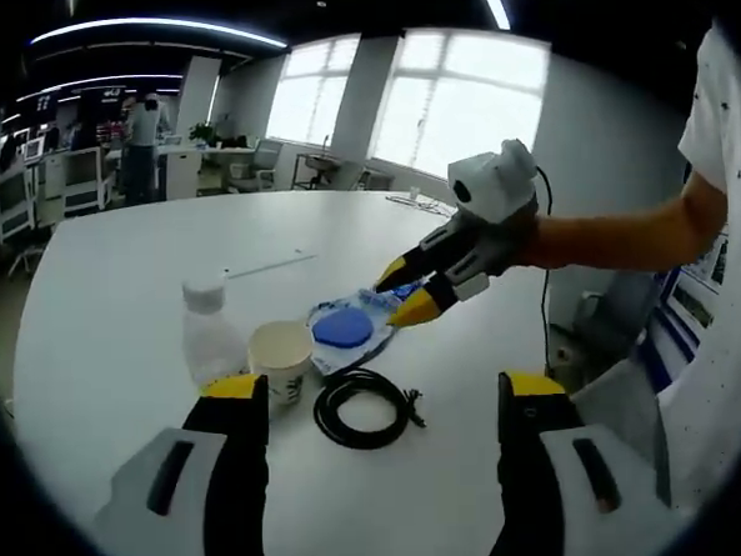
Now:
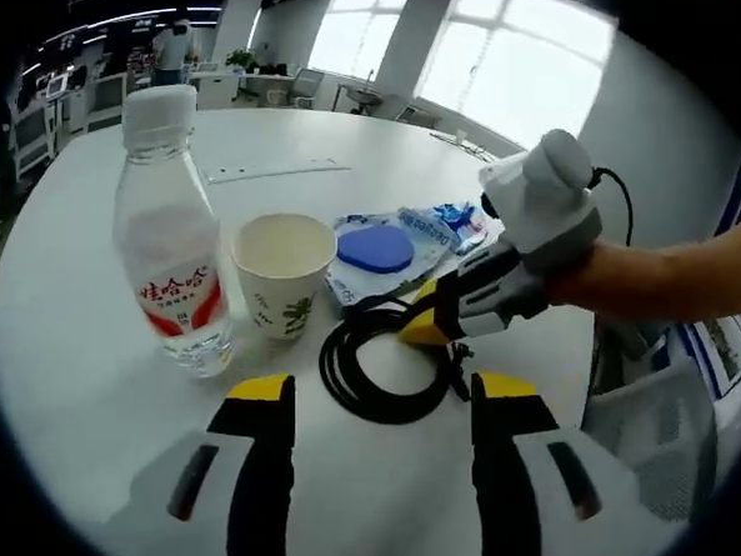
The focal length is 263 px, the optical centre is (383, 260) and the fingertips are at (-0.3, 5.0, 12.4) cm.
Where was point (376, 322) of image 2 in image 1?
[349, 384]
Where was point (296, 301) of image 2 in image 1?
[294, 378]
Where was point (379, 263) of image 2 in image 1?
[346, 340]
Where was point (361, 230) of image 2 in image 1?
[330, 315]
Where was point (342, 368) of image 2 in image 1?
[329, 419]
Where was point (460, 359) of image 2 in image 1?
[413, 400]
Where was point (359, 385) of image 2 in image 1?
[341, 431]
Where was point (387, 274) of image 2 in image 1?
[354, 347]
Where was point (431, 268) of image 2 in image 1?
[387, 337]
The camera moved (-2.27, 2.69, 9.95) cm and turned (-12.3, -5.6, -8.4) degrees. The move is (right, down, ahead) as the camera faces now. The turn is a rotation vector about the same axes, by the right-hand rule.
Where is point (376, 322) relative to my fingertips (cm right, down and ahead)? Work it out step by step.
In image 1: (349, 384)
Lens distortion: too large to triangulate
Depth by eye ≈ 23.3 cm
Right of the camera = (x − centre x) × depth ÷ focal length = (376 − 383) × 23.3 ÷ 263 = -0.6 cm
Down from the camera = (y − centre y) × depth ÷ focal length = (322 − 260) × 23.3 ÷ 263 = 5.5 cm
From the fingertips = (right, down, depth) − fingertips = (-0.6, 5.5, 23.3) − (-0.3, 5.0, 12.4) = (-0.3, 0.5, 10.9) cm
Would closing now pinch that exact spot? no
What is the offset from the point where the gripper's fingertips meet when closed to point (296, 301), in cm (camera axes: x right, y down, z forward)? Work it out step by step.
In image 1: (294, 378)
Lens distortion: too large to triangulate
Depth by eye ≈ 16.2 cm
Right of the camera ≈ -5.6 cm
Down from the camera ≈ 2.6 cm
From the fingertips = (right, down, depth) − fingertips = (-5.6, 2.6, 16.2) − (-0.3, 5.0, 12.4) = (-5.3, -2.4, 3.8) cm
Would closing now pinch that exact spot? no
